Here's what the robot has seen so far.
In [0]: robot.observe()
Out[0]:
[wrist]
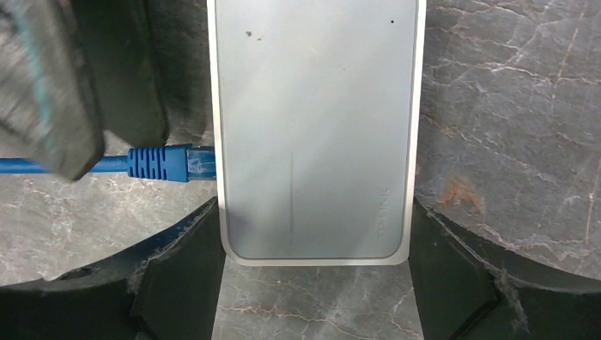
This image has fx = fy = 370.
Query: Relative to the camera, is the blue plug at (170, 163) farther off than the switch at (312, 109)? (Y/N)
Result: Y
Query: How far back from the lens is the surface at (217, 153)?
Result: That's 13 centimeters.
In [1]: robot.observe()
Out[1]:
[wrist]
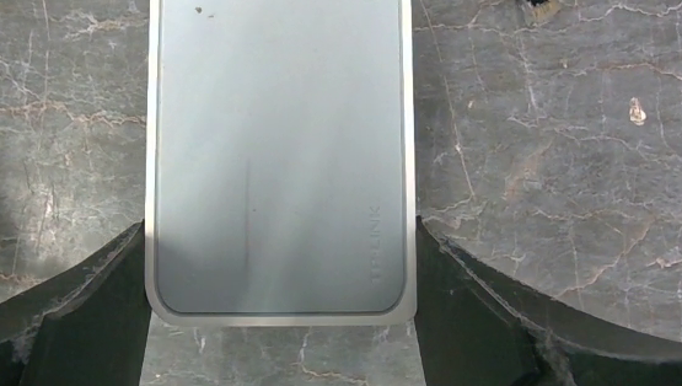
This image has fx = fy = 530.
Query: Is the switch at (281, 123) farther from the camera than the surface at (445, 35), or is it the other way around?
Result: the surface at (445, 35)
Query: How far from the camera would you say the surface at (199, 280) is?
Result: 13 centimeters or so.
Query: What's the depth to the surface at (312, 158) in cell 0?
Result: About 12 centimeters.
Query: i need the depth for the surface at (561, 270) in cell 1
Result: 21 centimeters from the camera.
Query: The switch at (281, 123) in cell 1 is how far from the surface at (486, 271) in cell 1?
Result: It comes to 6 centimeters.
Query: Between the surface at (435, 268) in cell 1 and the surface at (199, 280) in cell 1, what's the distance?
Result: That's roughly 6 centimeters.
